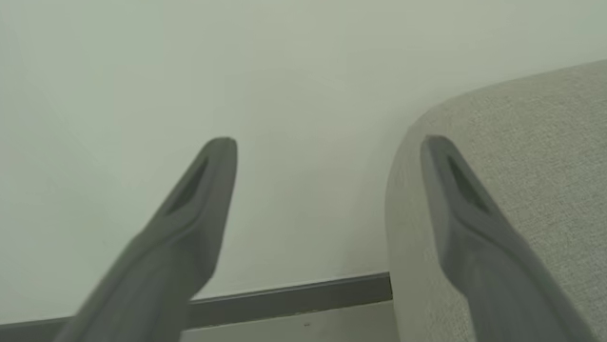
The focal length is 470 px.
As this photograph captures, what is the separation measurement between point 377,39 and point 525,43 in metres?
0.149

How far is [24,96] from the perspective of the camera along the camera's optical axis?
51.4cm

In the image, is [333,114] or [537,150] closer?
[537,150]

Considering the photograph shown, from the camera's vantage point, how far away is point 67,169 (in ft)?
1.842

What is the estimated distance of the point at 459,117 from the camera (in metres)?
0.365

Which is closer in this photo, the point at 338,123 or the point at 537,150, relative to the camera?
the point at 537,150

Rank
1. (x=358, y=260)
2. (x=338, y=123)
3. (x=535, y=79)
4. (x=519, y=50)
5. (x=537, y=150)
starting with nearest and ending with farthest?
(x=537, y=150)
(x=535, y=79)
(x=519, y=50)
(x=338, y=123)
(x=358, y=260)

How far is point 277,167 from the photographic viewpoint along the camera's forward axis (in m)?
0.541

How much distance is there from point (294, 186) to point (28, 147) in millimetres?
302

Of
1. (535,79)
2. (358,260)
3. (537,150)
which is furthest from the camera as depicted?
(358,260)

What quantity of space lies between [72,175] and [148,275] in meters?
0.545

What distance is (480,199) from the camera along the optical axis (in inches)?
3.42

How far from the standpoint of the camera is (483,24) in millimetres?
431

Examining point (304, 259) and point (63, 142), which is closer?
point (63, 142)

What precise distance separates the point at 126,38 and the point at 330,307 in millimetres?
425

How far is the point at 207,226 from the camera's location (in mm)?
91

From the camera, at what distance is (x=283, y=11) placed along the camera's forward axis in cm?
44.3

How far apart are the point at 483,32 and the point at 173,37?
307 mm

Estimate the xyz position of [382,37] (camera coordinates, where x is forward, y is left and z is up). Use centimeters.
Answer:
(44.8, -8.0, 13.3)

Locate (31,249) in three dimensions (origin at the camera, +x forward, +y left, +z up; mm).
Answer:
(634, 346, -99)

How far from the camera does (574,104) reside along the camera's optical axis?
12.42 inches

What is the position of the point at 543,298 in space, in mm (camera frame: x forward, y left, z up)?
(66, -35, -19)

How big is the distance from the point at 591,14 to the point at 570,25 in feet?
0.070
